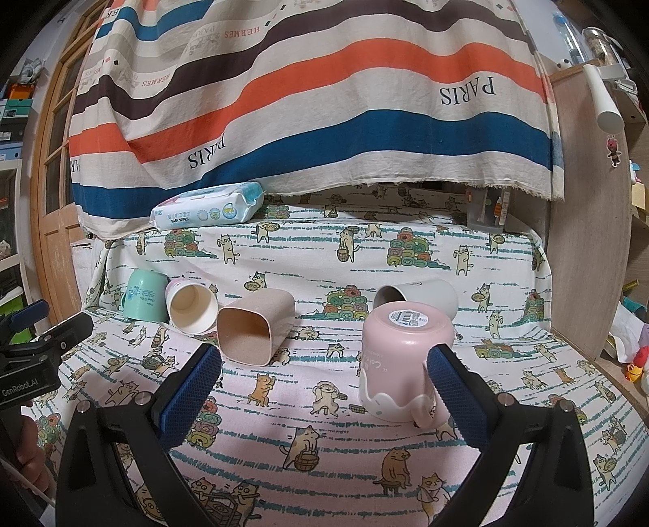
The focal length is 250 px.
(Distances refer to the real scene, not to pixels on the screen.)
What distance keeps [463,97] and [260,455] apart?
54.9 centimetres

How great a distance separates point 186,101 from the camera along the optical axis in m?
0.347

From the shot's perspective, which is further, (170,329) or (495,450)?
(170,329)

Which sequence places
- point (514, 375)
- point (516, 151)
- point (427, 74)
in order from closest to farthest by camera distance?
point (514, 375)
point (516, 151)
point (427, 74)

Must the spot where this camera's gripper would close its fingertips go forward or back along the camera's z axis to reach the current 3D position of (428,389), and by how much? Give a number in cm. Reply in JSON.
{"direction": "forward", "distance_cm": 5.2}

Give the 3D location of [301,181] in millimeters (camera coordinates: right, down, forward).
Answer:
(-41, -164, 418)

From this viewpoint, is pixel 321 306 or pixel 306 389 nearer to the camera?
pixel 306 389

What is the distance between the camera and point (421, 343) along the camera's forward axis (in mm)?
175

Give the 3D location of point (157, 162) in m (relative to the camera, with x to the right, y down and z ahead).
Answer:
(-0.358, -0.238, 0.406)

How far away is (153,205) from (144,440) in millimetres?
537

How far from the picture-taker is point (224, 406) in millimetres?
207

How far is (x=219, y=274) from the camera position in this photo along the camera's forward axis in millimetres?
409

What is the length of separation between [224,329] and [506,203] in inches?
18.86

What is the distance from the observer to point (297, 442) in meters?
0.174

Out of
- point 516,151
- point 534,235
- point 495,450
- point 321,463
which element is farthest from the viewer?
point 534,235

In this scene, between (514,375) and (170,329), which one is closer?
(514,375)

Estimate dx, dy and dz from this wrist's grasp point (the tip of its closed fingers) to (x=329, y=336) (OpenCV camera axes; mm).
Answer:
(6, 53, 222)

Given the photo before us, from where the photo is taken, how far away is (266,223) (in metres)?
0.392

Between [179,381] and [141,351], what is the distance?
0.298 metres

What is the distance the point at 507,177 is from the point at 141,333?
608 millimetres

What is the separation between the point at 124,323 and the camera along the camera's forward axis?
0.342m

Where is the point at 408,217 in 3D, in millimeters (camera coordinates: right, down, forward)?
(155, -105, 441)

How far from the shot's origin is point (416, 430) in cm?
17.9

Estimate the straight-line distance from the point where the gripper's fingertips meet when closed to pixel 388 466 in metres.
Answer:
0.121

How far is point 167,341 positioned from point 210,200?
0.771 ft

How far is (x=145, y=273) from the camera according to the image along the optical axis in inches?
14.27

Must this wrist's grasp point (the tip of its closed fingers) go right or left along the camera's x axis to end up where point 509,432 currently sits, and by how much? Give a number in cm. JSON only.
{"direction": "right", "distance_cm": 5.3}
